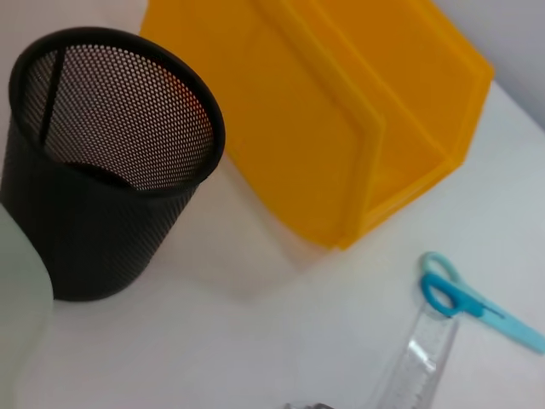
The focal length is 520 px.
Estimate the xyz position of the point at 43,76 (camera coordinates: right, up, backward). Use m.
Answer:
(-0.091, 0.053, -0.212)

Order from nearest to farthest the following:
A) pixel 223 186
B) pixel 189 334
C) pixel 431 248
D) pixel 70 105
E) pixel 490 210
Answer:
1. pixel 70 105
2. pixel 189 334
3. pixel 223 186
4. pixel 431 248
5. pixel 490 210

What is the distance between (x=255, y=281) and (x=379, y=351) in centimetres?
9.2

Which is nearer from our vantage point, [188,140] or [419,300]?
[188,140]

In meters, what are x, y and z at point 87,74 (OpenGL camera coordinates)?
(-0.080, 0.059, -0.232)

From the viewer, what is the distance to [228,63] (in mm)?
316

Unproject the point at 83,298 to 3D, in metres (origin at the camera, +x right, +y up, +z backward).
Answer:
(-0.091, -0.046, -0.260)

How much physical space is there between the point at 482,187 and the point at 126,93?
36.1 cm

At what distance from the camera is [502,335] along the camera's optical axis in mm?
393

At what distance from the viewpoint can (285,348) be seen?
30.3cm

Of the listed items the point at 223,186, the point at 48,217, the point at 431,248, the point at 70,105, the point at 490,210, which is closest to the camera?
the point at 48,217

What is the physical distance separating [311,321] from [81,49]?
20.0 centimetres

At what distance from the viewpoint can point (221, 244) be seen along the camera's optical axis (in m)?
0.320

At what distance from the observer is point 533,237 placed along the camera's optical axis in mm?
481

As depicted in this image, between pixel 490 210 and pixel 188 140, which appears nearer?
pixel 188 140

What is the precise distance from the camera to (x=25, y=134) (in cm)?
18.1

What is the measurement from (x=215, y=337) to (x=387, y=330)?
123mm

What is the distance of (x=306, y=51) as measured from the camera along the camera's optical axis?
0.267m

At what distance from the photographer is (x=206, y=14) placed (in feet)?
1.024

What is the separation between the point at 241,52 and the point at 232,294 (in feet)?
0.466

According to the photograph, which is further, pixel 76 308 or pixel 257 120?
pixel 257 120

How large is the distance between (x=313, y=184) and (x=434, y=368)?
0.151 metres

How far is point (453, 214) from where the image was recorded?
44.5cm
